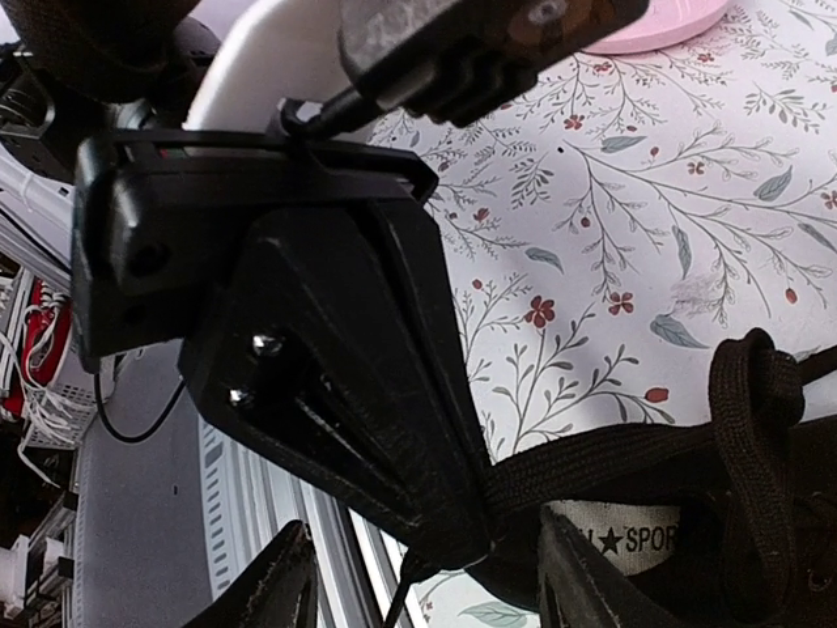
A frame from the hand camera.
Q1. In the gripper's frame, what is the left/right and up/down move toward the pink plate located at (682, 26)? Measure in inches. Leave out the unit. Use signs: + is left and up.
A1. [-7.8, 7.0]

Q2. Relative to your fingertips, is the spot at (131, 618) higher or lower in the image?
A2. lower

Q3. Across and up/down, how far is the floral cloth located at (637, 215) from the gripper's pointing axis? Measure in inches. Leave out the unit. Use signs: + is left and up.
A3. [-5.0, 1.5]

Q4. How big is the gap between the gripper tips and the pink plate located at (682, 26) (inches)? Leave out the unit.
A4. 14.6

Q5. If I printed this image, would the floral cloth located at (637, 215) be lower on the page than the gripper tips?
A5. no

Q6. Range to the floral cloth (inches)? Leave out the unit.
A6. 9.3

